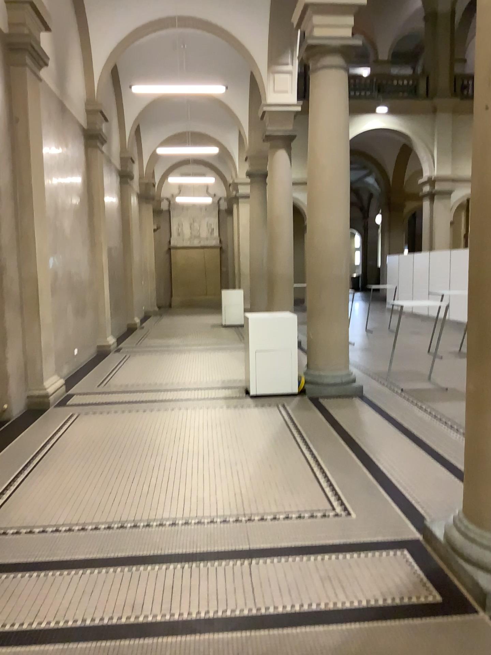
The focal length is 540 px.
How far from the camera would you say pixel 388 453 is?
4.46 metres

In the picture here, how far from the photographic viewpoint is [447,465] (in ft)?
13.8

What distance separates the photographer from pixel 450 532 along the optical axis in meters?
2.83

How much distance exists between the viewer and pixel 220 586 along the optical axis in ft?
8.84

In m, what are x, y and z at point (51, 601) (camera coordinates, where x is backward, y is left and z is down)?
(-2.59, 0.92, 1.34)

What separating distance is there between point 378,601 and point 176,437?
2.75 metres

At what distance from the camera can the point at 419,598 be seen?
2.52 meters

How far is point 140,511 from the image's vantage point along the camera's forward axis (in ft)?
11.6

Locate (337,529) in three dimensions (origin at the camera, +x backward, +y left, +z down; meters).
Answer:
(-3.23, -0.55, 1.24)

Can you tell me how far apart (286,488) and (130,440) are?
1698mm

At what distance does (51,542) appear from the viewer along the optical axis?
3.16 meters

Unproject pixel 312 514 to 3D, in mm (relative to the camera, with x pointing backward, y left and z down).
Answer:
(-3438, -426, 1223)

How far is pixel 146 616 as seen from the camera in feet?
8.07

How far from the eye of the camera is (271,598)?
258 centimetres

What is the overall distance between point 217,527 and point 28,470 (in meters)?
1.77
